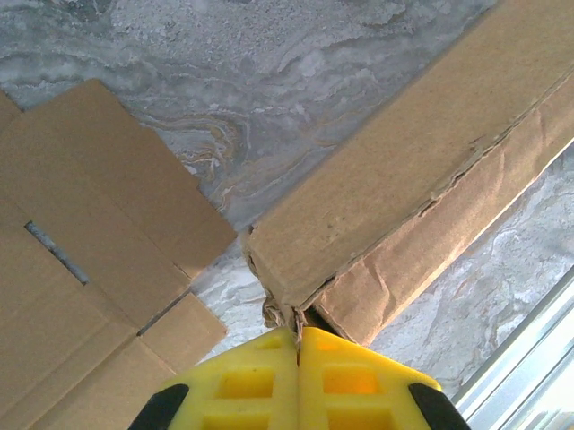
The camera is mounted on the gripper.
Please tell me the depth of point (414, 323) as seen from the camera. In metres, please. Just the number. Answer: 0.293
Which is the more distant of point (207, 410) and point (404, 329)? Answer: point (404, 329)
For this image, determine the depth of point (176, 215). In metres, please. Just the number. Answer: 0.259
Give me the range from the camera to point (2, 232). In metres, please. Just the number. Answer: 0.242
